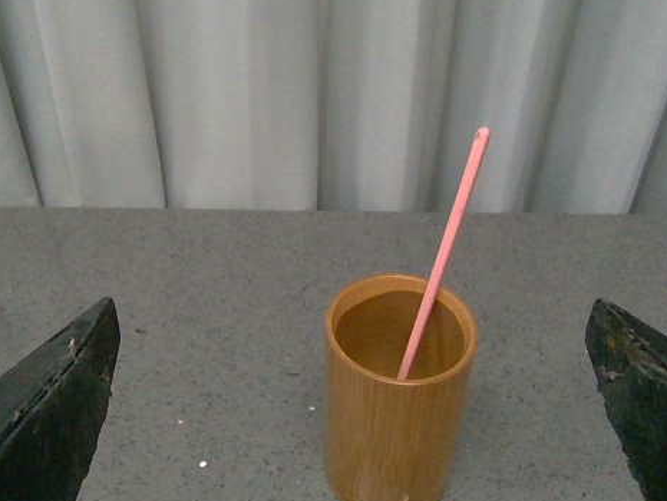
side-to-side offset of the upright orange-brown cylindrical holder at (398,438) from fingertips
Give it in centimetres. A rough figure will do.

right 5 cm

wrist cam: the upright orange-brown cylindrical holder above or below the jaws' center line, how far
Give it in centimetres. A rough figure will do.

down 19 cm

What lateral correction lines the TCP up with the slim pink chopstick (centimetres)? A rough figure will do.

right 7 cm

If we only count the gripper's forward direction, how far is the slim pink chopstick from the fingertips (centimetres)? A rough figure will do.

approximately 17 cm

After going 24 cm forward, am I still short of the upright orange-brown cylindrical holder?

no

